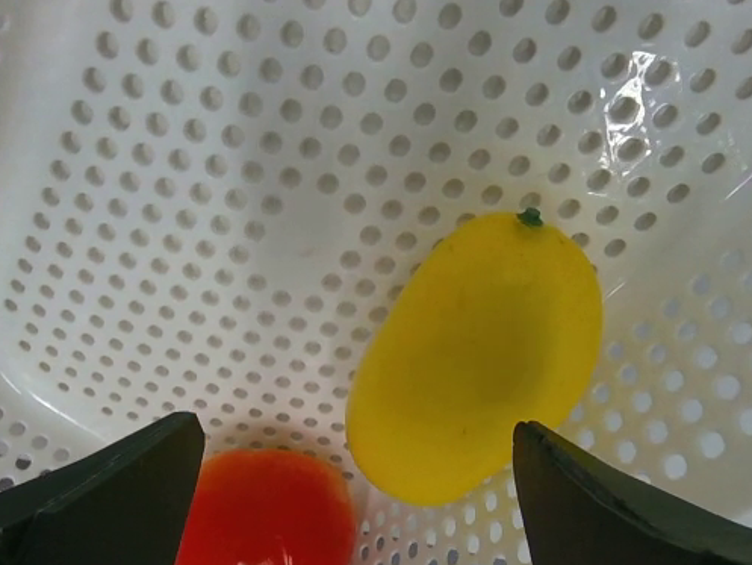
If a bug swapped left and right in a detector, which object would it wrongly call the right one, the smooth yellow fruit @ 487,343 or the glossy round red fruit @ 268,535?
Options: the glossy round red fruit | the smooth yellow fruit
the glossy round red fruit

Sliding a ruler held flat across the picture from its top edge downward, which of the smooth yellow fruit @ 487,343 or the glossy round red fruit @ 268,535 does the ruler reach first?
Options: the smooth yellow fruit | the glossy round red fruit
the smooth yellow fruit

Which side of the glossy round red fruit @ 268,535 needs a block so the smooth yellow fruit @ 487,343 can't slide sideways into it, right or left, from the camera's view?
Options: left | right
right

